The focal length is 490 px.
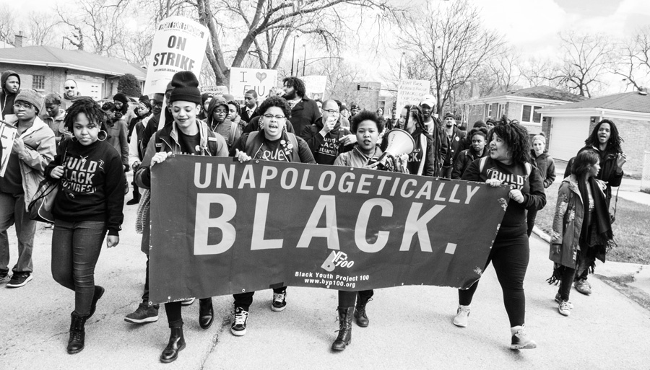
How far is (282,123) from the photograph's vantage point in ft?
13.6

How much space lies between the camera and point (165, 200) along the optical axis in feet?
11.3

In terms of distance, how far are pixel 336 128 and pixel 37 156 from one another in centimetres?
301

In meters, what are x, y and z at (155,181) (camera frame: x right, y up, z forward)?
(-1.17, 0.02, 3.39)

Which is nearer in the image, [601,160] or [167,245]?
[167,245]

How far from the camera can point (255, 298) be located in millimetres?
4754

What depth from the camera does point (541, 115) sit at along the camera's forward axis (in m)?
33.5

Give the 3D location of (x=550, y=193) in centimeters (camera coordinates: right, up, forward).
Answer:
(649, -25, 1416)

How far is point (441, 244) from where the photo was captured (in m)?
4.05

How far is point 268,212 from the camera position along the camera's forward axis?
3.72 meters

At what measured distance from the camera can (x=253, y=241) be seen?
12.2 feet

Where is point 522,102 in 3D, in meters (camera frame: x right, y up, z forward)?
(14.23, 5.98, 35.47)

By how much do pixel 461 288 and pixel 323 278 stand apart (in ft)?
3.97

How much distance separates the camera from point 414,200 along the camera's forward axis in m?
3.93

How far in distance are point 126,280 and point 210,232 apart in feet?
6.51

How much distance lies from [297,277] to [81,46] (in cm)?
5543

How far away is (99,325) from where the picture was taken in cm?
396

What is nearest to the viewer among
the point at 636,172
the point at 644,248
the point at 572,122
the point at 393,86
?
the point at 644,248

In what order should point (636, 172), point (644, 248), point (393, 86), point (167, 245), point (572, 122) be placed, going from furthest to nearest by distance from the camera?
point (393, 86) → point (572, 122) → point (636, 172) → point (644, 248) → point (167, 245)

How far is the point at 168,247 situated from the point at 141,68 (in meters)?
42.0

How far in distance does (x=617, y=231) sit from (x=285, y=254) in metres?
7.48

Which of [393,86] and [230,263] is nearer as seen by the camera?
[230,263]
